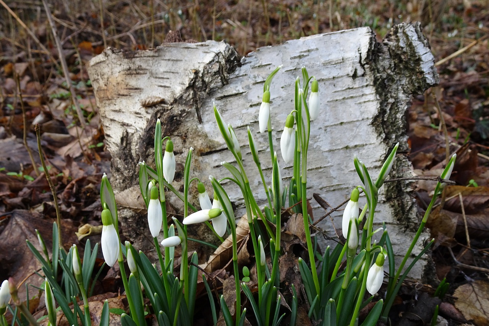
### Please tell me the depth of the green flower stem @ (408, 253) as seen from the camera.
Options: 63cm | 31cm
31cm

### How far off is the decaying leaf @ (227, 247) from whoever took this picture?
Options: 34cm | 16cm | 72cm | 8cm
34cm

